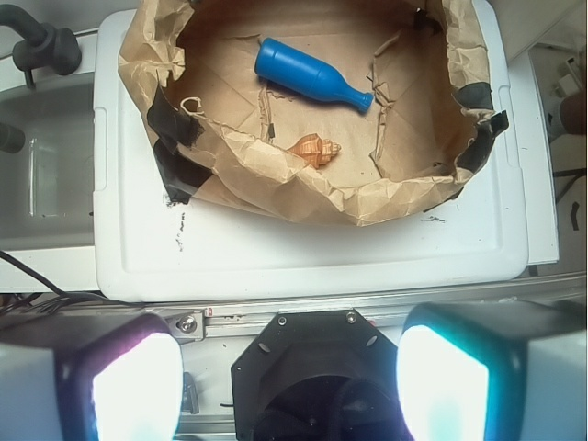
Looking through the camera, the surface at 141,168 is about 0.315 meters away.
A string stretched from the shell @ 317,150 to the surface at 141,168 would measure 0.184 meters.
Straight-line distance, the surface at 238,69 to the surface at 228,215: 0.156 meters.
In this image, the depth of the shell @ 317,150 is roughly 0.300 meters.
